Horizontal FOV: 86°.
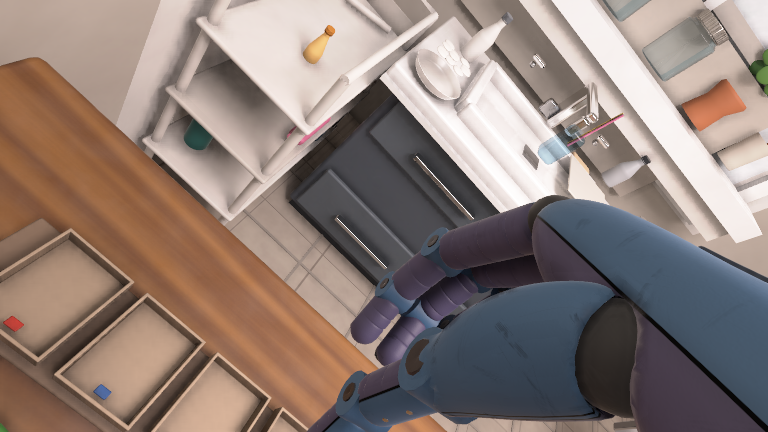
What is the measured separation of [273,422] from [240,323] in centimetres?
11.2

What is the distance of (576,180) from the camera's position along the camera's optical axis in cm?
136.2

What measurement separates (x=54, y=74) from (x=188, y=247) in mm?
242

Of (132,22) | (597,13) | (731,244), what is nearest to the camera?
(132,22)

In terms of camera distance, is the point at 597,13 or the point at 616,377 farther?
the point at 597,13

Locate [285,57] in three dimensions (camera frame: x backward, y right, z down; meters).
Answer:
(-0.962, -0.229, -0.368)

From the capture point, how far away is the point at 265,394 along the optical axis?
0.431 metres

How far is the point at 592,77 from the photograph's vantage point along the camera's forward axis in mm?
1439

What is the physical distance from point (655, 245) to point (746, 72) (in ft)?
5.908

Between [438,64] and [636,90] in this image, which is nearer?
[438,64]

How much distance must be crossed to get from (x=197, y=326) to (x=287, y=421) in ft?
0.462

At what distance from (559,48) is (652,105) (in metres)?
0.361

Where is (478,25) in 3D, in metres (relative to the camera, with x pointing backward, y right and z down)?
(-1.644, 0.375, -0.755)

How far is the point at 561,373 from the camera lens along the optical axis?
0.080m

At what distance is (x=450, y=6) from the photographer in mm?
1643

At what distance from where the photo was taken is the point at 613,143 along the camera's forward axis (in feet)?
5.470

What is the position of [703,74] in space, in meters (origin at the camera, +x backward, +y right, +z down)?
(-1.429, 1.101, -0.488)

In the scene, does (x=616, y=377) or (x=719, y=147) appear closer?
(x=616, y=377)

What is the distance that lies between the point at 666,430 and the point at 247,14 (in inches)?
42.09

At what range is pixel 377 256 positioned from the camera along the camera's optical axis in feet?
4.889

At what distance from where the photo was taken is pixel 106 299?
392mm

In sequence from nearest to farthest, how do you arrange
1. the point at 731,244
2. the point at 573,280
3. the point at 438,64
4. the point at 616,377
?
the point at 616,377
the point at 573,280
the point at 438,64
the point at 731,244

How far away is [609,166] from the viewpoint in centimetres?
172.5
